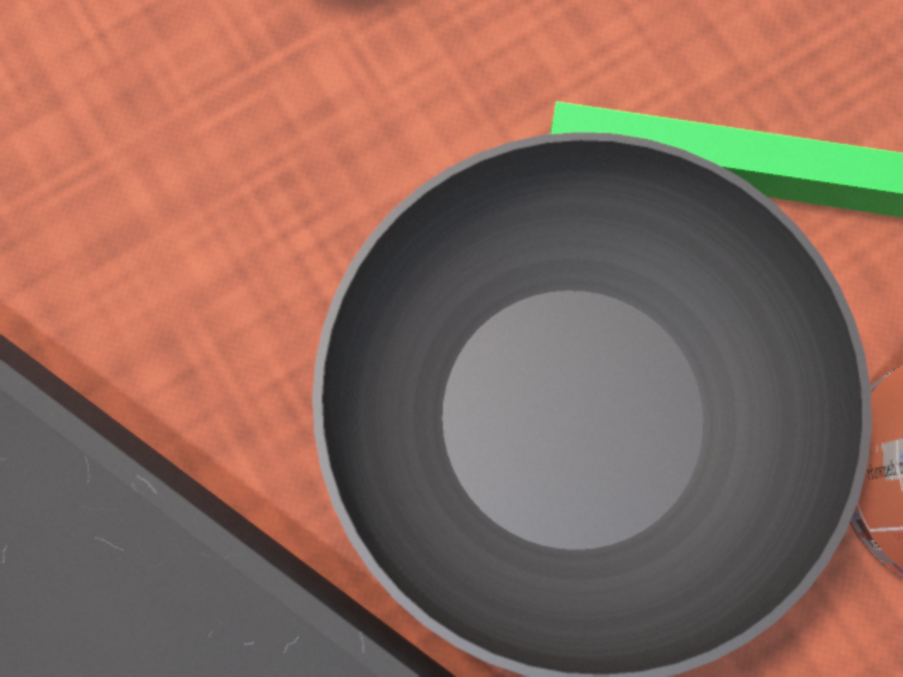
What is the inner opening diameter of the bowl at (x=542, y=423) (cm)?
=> 12.8 cm
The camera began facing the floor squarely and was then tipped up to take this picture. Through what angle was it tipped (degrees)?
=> 12°
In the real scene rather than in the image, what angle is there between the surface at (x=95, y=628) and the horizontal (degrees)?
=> 0°
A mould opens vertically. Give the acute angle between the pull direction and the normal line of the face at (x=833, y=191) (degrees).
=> 90°
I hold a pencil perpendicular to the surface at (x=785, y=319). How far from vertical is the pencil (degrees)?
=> 60°
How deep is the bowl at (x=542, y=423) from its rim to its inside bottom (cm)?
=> 4.3 cm
